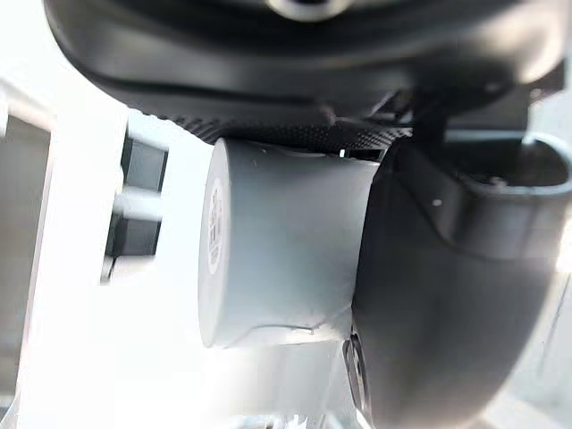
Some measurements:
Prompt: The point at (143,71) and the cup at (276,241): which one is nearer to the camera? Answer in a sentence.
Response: Out of the point at (143,71) and the cup at (276,241), closest to the camera is the point at (143,71).

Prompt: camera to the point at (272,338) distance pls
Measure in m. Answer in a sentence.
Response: The depth at the point at (272,338) is 0.073 m.

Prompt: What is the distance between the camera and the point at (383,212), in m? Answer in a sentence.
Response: Measured from the camera, the point at (383,212) is 0.060 m away.

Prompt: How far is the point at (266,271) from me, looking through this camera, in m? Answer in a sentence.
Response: The distance between the lens and the point at (266,271) is 0.069 m.

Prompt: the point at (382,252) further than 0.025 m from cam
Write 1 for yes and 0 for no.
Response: 1

